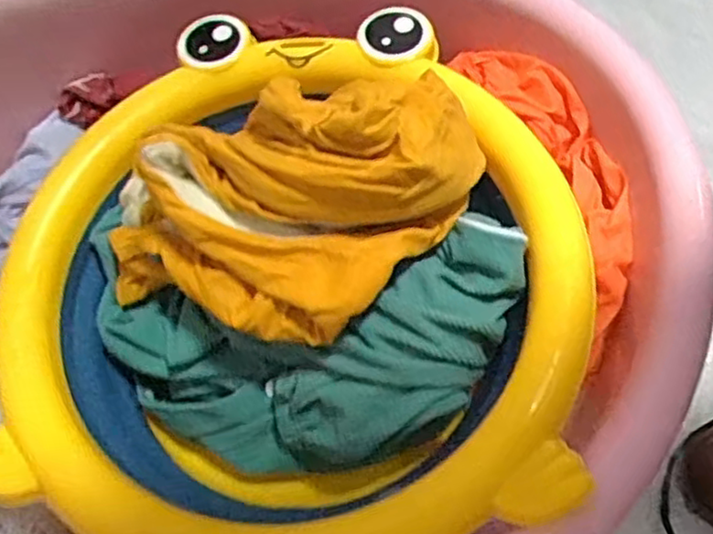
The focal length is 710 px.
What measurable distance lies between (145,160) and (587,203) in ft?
0.850

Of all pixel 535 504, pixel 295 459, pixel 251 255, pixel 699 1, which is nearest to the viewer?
pixel 535 504

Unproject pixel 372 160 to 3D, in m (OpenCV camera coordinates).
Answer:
(0.007, -0.045, 0.303)

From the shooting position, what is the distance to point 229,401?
381 mm

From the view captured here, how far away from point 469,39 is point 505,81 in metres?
0.083

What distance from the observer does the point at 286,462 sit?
39.2cm

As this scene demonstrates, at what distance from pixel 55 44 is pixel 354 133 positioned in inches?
10.89

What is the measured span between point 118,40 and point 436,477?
1.177ft

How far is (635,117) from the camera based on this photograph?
41.9cm

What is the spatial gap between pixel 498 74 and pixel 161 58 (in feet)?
0.773

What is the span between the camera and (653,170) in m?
0.409

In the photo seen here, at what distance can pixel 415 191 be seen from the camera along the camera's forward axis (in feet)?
1.019

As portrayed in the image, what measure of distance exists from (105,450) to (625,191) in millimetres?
317

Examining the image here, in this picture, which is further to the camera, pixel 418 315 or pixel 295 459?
pixel 295 459

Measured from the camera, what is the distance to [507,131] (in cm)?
38.2

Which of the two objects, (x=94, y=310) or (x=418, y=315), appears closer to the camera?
(x=418, y=315)

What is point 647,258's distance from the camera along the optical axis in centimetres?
38.9

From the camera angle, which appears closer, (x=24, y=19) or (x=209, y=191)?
(x=209, y=191)

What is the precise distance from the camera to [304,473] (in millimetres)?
397

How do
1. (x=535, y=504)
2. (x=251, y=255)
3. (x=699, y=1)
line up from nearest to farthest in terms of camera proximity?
(x=535, y=504), (x=251, y=255), (x=699, y=1)

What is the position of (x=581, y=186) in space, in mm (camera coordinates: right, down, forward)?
(139, -50, 439)

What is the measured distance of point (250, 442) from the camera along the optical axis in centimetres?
39.0

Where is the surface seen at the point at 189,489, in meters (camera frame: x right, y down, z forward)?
(-0.083, 0.111, 0.355)
